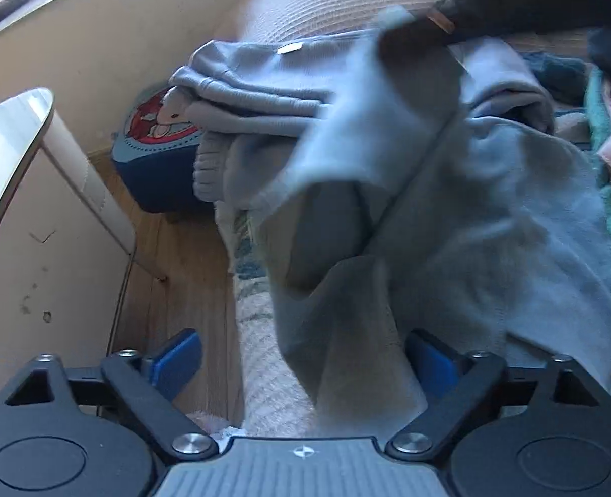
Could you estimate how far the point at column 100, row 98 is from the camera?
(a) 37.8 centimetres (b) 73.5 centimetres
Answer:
b
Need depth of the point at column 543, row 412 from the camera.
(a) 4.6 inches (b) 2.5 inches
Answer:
b
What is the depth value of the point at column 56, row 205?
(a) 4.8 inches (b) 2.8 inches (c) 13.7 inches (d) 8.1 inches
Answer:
c
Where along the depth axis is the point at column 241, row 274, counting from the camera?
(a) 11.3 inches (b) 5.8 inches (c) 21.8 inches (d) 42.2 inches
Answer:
a
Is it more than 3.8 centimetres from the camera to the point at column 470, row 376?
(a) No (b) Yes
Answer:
b
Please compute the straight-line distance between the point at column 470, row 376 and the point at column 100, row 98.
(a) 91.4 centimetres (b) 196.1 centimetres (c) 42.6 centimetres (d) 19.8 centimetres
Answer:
a
